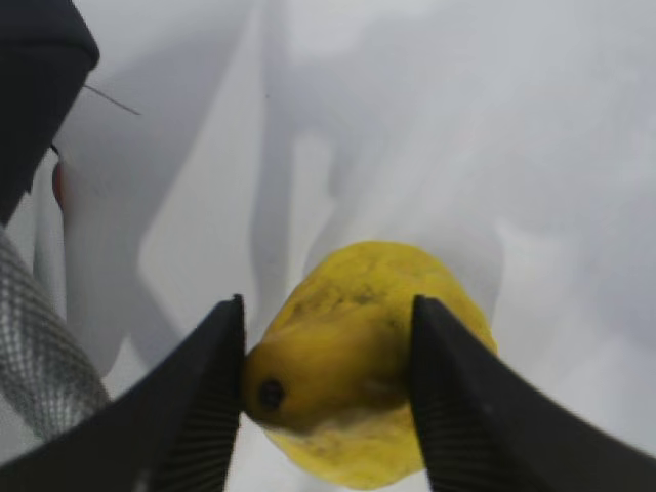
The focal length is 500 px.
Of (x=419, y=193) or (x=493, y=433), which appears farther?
(x=419, y=193)

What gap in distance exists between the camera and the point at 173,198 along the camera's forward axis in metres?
0.213

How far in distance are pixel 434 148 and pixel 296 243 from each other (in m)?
0.065

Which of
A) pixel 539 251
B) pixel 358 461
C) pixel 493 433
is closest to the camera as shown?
pixel 493 433

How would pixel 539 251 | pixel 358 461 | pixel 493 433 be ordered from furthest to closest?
pixel 539 251, pixel 358 461, pixel 493 433

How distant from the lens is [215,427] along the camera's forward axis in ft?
0.301

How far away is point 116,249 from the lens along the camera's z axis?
21.5 cm

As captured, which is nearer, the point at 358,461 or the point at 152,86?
the point at 358,461

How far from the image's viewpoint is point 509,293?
0.182 m

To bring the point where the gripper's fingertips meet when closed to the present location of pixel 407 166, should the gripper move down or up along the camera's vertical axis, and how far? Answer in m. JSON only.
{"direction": "up", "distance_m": 0.049}

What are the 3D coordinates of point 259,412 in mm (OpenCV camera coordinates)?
(-14, 37, 100)

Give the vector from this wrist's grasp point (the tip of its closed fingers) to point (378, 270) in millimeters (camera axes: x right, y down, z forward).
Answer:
(14, -14, 14)

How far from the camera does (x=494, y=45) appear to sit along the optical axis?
0.197 meters

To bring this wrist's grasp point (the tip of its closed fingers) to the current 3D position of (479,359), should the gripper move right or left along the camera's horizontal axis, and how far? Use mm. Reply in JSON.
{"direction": "right", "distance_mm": 27}

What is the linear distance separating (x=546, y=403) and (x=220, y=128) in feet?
0.567

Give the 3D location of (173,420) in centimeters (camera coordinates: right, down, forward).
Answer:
(-2.2, 2.7, 7.2)

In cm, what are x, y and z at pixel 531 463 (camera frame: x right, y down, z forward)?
(2.4, 2.8, 6.0)

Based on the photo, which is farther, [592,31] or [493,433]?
[592,31]

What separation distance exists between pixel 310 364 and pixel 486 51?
0.494 feet

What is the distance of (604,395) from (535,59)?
0.404 ft

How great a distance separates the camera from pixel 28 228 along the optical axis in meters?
0.206

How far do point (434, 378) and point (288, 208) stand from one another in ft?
0.388

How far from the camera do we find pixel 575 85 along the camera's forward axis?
0.189m

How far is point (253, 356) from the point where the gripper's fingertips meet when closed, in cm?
2.2

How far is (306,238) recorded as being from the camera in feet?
0.656

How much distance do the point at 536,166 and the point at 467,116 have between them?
32mm

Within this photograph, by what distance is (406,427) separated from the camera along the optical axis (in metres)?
0.117
